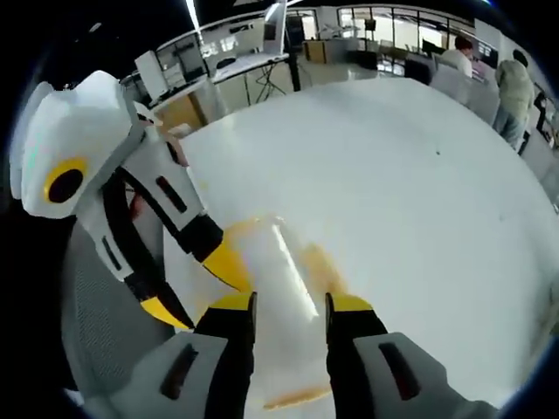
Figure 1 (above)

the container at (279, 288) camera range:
21.7 centimetres
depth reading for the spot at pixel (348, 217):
25.5 centimetres
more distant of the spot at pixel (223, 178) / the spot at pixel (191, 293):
The spot at pixel (223, 178)
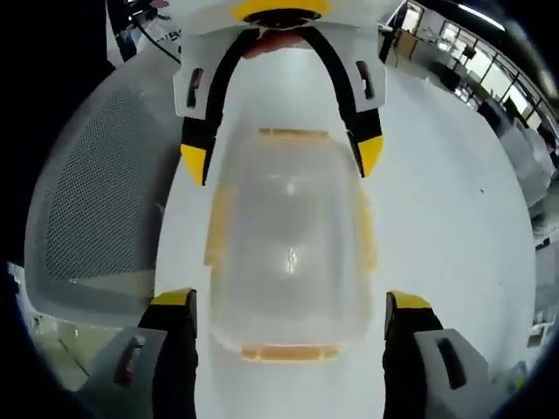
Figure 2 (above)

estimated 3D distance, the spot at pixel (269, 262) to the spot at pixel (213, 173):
13.5 centimetres
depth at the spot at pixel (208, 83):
7.8 centimetres
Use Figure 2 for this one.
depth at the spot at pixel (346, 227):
20.0 centimetres
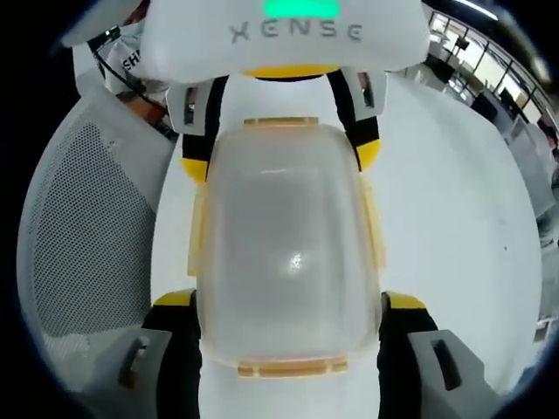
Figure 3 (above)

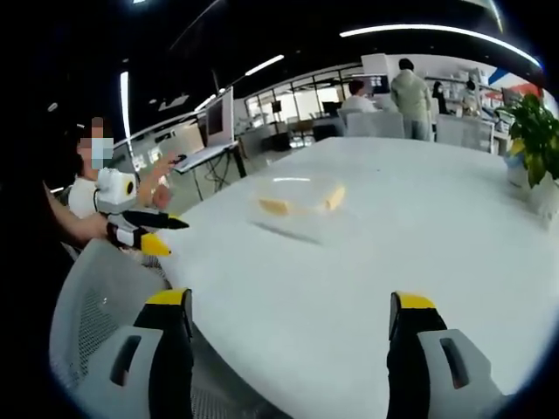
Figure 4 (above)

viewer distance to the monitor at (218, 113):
73.7 centimetres
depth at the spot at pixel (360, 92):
197.9 centimetres
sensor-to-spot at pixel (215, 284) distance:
27.3 centimetres
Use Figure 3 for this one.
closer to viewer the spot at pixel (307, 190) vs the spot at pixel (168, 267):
The spot at pixel (307, 190)
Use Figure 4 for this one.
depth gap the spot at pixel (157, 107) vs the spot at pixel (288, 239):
341.8 centimetres
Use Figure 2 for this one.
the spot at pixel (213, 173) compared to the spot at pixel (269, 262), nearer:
The spot at pixel (269, 262)
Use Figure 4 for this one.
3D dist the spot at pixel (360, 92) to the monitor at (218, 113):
214.8 centimetres
